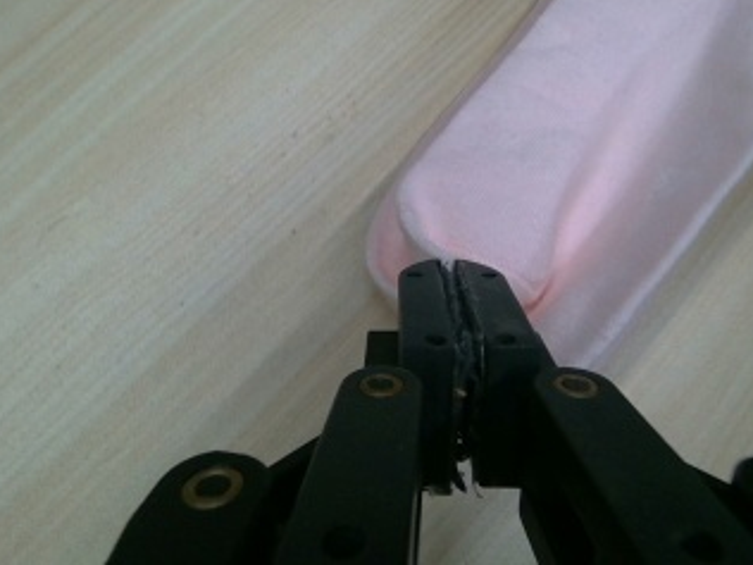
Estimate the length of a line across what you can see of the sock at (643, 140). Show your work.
Actual size ≈ 7.7 cm
Edge pixels: (535, 26), (712, 213)
Apparent size = √((712 - 535)² + (213 - 26)²) = 257 px
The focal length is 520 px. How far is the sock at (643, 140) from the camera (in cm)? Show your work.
Depth = focal length · actual size / apparent size = 520 · 7.7 / 257 = 15.6 cm
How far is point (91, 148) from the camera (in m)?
0.140
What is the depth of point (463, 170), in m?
0.140
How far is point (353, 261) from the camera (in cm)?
14.0
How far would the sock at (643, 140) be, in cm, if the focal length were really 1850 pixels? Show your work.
Depth = focal length · actual size / apparent size = 1850 · 7.7 / 257 = 55.4 cm
